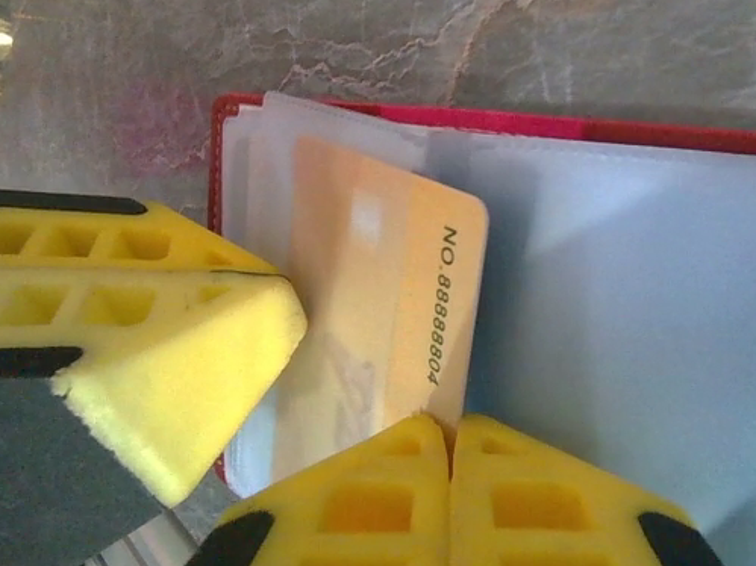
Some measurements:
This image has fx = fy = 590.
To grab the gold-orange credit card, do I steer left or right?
My answer: left.

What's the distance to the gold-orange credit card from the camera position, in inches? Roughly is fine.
The camera is 4 in from the gold-orange credit card.

